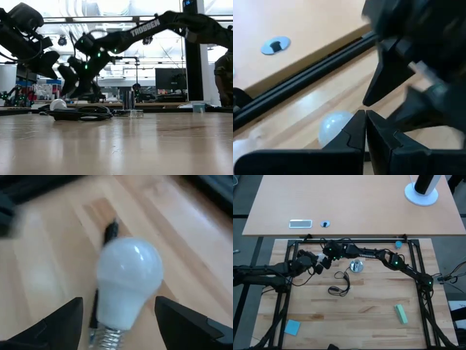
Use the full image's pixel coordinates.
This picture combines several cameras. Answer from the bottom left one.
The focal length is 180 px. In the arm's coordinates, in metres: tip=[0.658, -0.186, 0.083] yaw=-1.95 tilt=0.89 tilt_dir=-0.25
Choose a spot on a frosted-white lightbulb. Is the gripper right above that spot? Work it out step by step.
Frosted-white lightbulb: pixel (126, 282)
Going straight down, the gripper lands at: (128, 321)
Error right in the picture ≈ 0.001 m
Error up in the picture ≈ 0.025 m
Picture right, in the arm's axes = (cos(yaw), sin(yaw)) = (cos(-1.95), sin(-1.95)) = (-0.370, -0.929)
Picture up, in the arm's axes = (-sin(yaw), cos(yaw)) = (0.929, -0.370)
Move = error right × picture right + error up × picture up = 0.001 × (-0.370, -0.929) + 0.025 × (0.929, -0.370) = (0.023, -0.010) m
Target = tip + move = (0.658, -0.186) + (0.023, -0.010) = (0.681, -0.196) m
Distance to move = √(0.023² + (-0.010)²) = 0.025 m
Lined up (within 0.02 m)? 0.025 ≥ 0.02, so no
